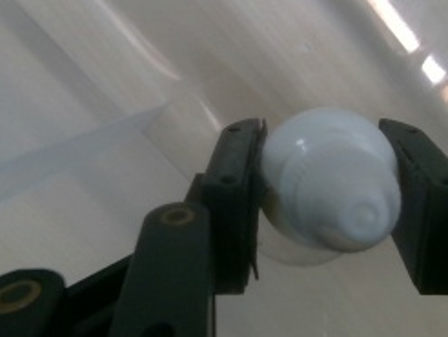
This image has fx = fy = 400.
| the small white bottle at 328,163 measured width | 26 millimeters. |
